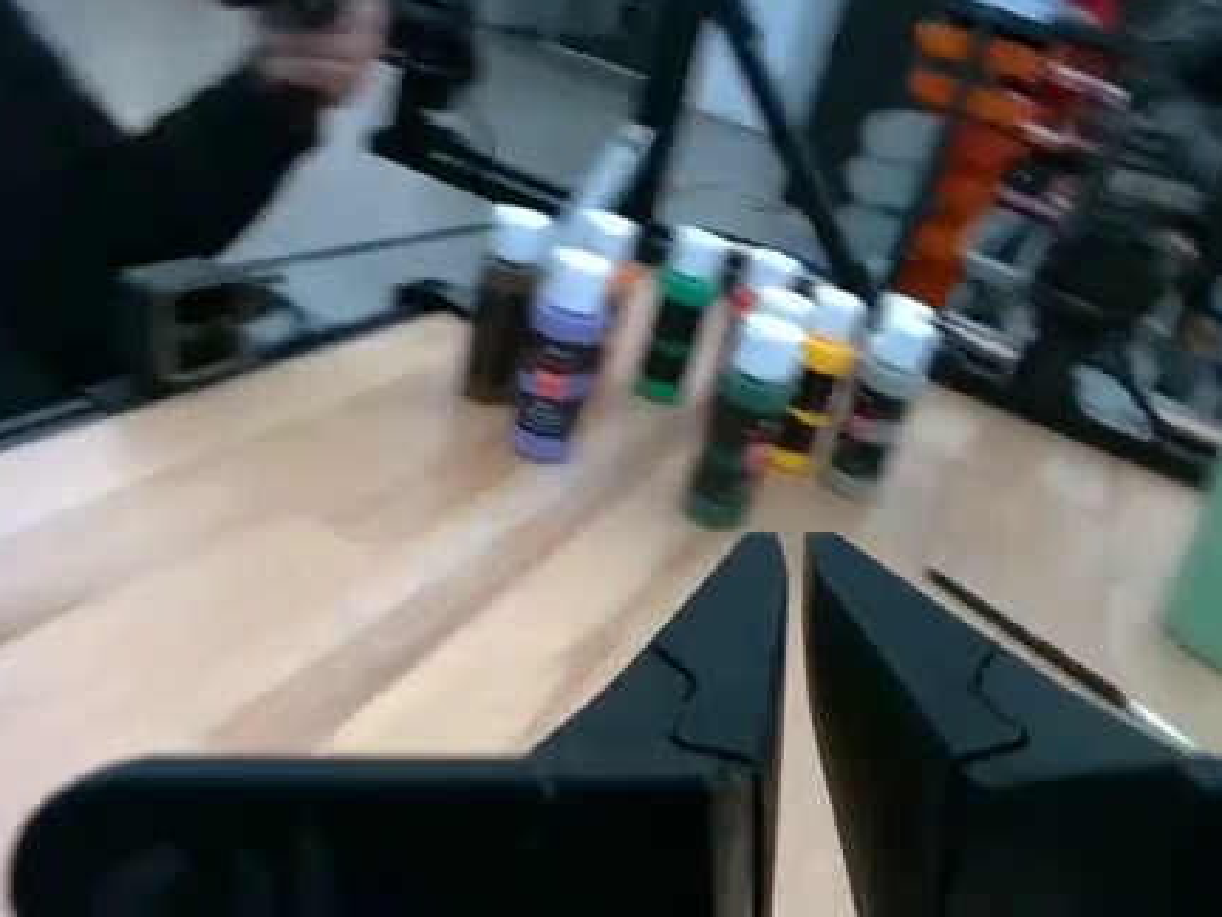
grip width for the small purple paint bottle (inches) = 1.2
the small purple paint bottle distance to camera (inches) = 16.9
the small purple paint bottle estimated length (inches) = 4.0
